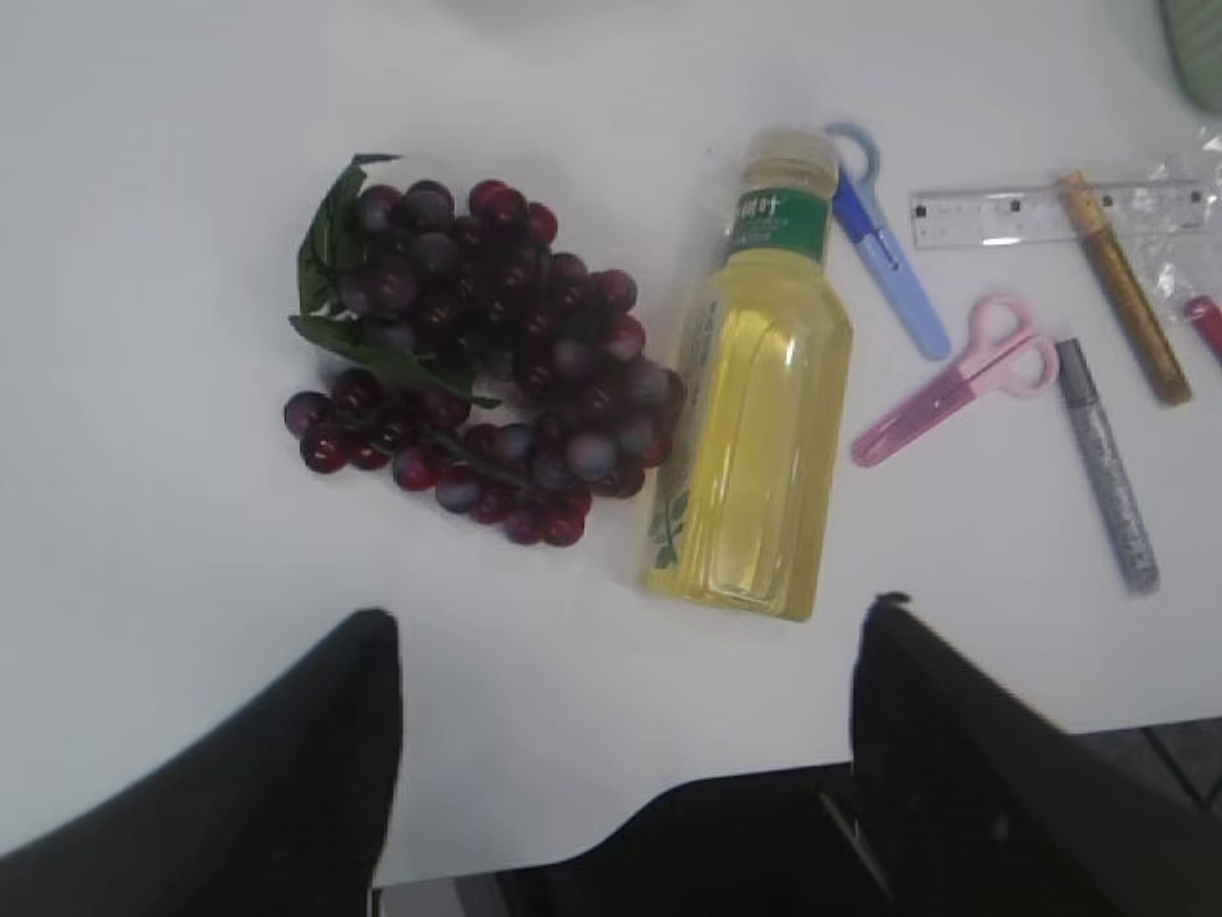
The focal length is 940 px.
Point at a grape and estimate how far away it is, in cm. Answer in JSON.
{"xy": [308, 409], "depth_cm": 35.4}
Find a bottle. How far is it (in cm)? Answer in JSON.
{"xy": [745, 482], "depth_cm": 35.6}
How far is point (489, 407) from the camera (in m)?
0.385
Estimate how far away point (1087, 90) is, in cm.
50.1
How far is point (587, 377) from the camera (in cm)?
34.3
